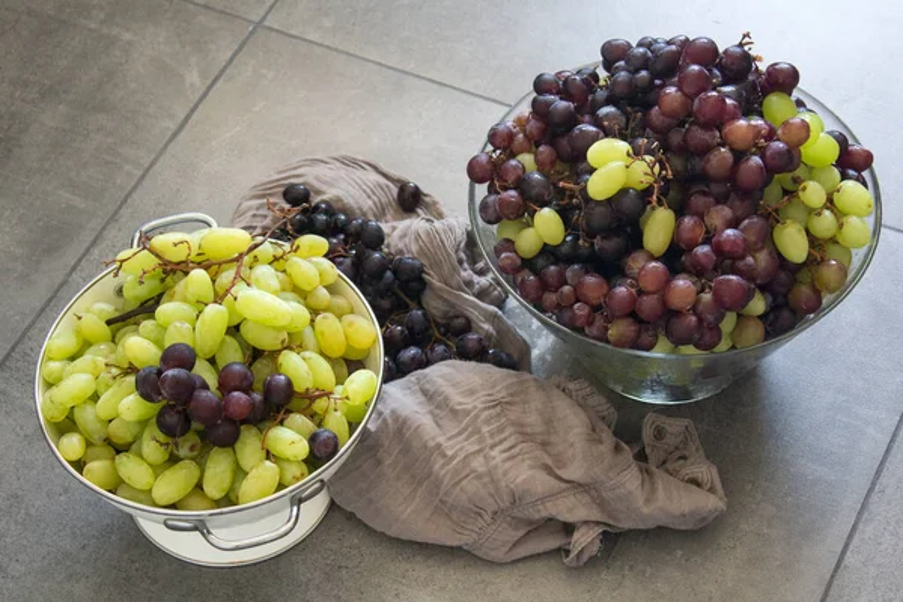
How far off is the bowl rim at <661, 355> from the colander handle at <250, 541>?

Straight-line distance, the colander handle at <250, 541> to the bowl rim at <661, 355>: 11.8 inches.

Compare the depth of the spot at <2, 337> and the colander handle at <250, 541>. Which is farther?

Out of the spot at <2, 337> and the colander handle at <250, 541>, the one further from the camera is the spot at <2, 337>.

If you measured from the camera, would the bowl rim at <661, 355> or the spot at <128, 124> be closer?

Between the bowl rim at <661, 355> and the spot at <128, 124>, the one more in the foreground is the bowl rim at <661, 355>.

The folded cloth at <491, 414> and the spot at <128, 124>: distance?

In the real scene, the folded cloth at <491, 414> and the spot at <128, 124> are separated by 19.3 inches, point to point.

